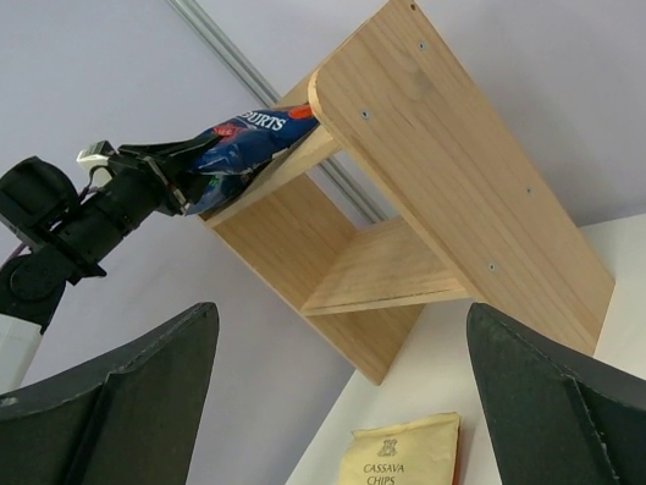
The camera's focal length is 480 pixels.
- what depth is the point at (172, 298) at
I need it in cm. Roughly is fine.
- From where the picture was taken, the point at (172, 298) is about 85 centimeters away.
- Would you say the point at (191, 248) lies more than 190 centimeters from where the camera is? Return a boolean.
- False
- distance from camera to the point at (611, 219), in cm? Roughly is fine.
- Looking through the camera, the point at (611, 219) is about 75 centimeters away.
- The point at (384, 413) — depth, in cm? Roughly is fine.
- The camera depth at the point at (384, 413) is 80 centimeters.
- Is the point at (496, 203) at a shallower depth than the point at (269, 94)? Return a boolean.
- True
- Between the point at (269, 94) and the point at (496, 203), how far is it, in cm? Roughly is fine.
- Between the point at (496, 203) and the point at (269, 94), the distance is 61 centimeters.
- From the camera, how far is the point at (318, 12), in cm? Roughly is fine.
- Measured from the camera, the point at (318, 12) is 79 centimeters away.
